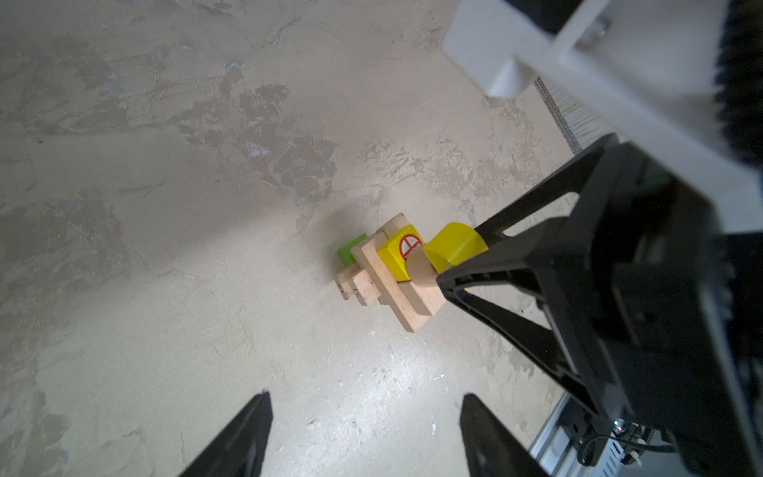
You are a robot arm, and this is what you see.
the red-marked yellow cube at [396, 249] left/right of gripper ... right
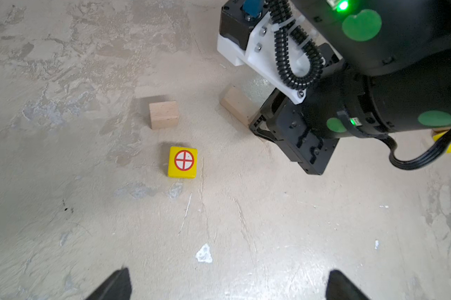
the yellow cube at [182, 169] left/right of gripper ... left
